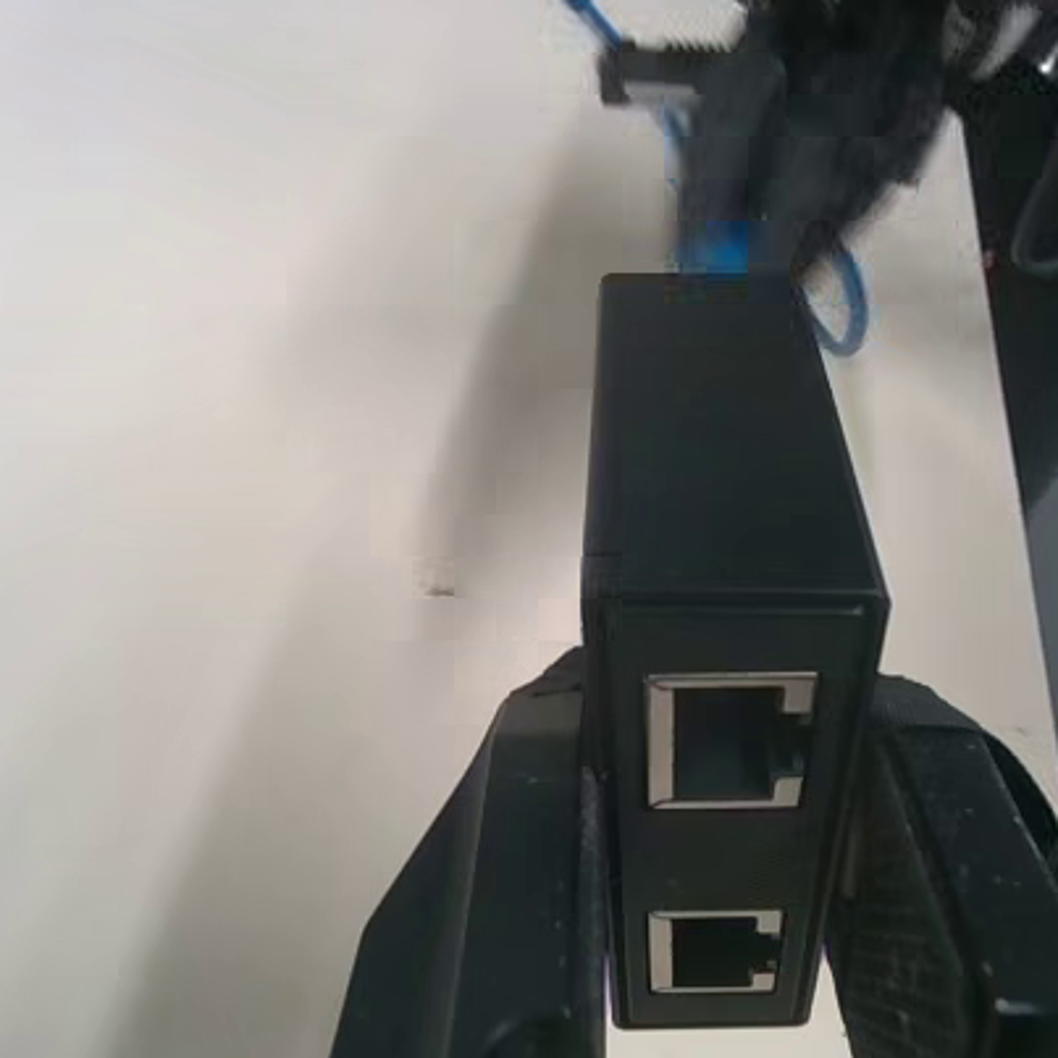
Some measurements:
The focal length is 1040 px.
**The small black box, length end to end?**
7.4 cm

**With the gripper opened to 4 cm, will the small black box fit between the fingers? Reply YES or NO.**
YES

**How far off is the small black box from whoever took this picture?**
7.2 cm

